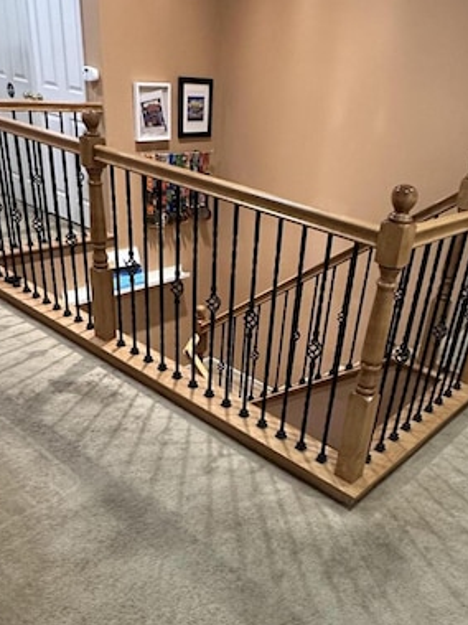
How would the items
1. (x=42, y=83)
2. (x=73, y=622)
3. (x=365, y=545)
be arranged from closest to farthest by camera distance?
(x=73, y=622)
(x=365, y=545)
(x=42, y=83)

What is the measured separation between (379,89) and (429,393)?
2185 millimetres

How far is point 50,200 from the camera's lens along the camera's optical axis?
4.94m

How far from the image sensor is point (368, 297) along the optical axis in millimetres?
4438

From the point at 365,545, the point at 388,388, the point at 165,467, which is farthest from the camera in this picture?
the point at 388,388

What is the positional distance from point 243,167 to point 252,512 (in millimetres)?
3656

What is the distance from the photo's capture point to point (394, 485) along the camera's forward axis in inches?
81.7

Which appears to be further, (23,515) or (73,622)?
(23,515)

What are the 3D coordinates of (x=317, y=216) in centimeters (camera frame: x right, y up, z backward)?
(27, 28, -184)

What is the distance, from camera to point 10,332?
3.05 m

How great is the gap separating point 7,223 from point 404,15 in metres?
2.77

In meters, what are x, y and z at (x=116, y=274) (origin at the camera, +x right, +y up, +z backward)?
(-0.54, 0.15, -2.80)

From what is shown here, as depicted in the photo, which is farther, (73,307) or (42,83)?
(42,83)

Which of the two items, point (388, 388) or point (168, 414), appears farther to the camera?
point (388, 388)

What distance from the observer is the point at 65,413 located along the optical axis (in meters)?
2.41

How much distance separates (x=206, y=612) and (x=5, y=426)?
119 centimetres

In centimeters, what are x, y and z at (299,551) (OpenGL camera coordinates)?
(21, -78, -174)

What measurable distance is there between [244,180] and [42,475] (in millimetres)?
3572

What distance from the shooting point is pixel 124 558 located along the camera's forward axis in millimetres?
1699

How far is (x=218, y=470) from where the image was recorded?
2104 millimetres

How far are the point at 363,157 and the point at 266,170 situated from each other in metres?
0.95

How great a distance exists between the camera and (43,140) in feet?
9.10

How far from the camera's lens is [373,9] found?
390 centimetres
